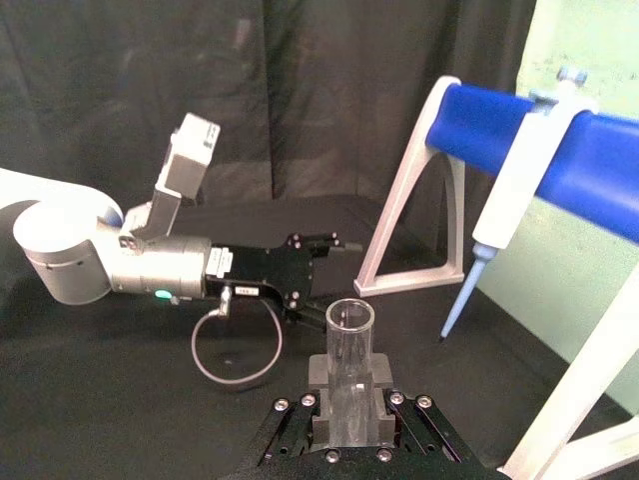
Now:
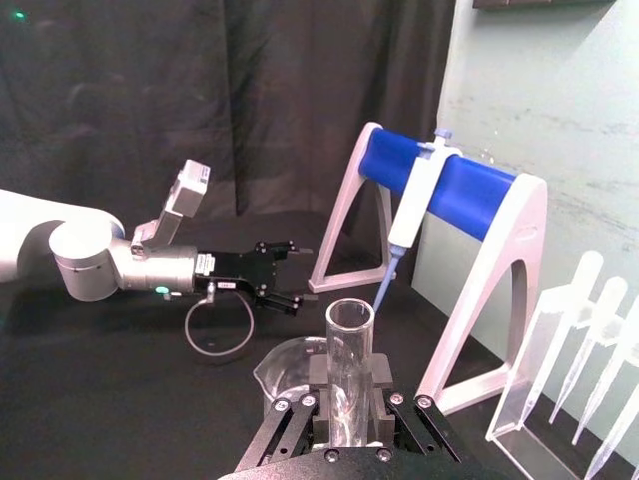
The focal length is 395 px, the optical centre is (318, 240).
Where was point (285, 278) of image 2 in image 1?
[325, 280]
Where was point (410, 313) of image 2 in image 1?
[486, 329]
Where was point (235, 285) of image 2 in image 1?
[258, 291]
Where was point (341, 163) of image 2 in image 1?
[397, 138]
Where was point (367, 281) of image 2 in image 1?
[427, 284]
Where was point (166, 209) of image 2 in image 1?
[157, 186]
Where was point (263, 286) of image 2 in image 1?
[295, 294]
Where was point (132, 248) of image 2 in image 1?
[120, 239]
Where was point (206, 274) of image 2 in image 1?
[220, 276]
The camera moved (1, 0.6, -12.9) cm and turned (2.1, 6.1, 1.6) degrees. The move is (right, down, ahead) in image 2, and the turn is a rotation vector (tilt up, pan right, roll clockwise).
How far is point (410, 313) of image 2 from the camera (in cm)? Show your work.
Same point in image 1: (486, 329)
Lens distortion: small
Without the rotation = (486, 329) rotated by (-2.1, -6.1, -1.6) degrees = (442, 337)
Parallax in x = 442 - 410 = 32 px
Pixels from centre = 442 - 318 = 124 px
Depth = (focal length · move right - pixels from centre · move ahead) / parallax = (395 · 1 - 124 · (-12.9)) / 32 = (395 - (-1599.6)) / 32 = 1994.6 / 32 = 62.3 cm
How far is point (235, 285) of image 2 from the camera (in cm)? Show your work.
Same point in image 1: (258, 291)
Lens distortion: small
Without the rotation = (258, 291) rotated by (-2.1, -6.1, -1.6) degrees = (215, 309)
Parallax in y = 309 - 285 = 24 px
Pixels from centre = 309 - 240 = 69 px
Depth = (focal length · move down - pixels from centre · move ahead) / parallax = (395 · 0.6 - 69 · (-12.9)) / 24 = (237 - (-890.1)) / 24 = 1127.1 / 24 = 47.0 cm
